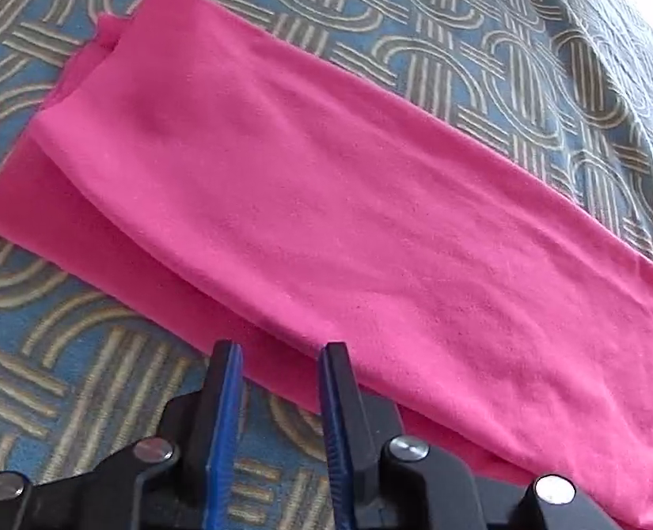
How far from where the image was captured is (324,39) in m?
0.206

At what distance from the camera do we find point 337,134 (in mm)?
177

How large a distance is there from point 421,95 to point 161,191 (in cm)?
13.4

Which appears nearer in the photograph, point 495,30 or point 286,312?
point 286,312

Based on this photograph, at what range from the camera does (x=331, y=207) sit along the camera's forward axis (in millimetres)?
164

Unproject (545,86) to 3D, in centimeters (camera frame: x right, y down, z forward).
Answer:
(14.2, -11.1, 27.5)

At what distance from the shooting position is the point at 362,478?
0.077 meters

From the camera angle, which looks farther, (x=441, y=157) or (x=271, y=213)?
(x=441, y=157)

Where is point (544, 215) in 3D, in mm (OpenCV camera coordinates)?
(100, -21, 207)

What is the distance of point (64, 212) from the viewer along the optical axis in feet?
0.432

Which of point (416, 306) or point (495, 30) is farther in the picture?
point (495, 30)

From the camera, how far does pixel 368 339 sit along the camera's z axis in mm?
149

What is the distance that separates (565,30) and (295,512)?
36.4cm

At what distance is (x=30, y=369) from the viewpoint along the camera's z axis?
11.4 cm

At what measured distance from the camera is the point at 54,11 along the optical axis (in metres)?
0.160

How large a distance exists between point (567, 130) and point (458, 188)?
130 millimetres

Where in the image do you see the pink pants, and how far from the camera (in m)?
(381, 228), 0.169 m

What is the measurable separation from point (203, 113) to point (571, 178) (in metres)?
0.201
